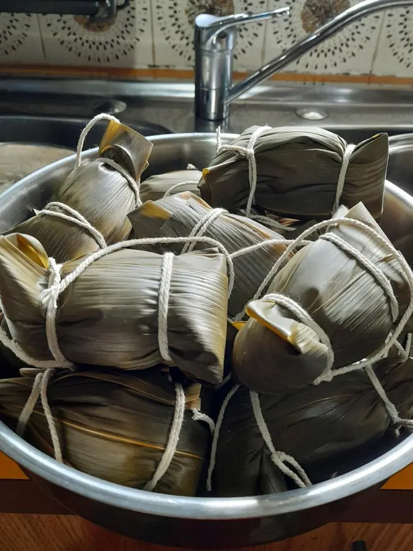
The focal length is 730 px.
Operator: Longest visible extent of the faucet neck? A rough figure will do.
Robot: 5 inches
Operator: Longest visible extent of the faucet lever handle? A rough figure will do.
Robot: 4 inches
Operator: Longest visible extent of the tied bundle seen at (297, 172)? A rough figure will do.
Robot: 7 inches
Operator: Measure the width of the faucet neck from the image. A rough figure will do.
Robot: 2 inches
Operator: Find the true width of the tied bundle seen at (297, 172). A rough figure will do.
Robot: 3 inches
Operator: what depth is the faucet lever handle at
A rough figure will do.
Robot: 33 inches
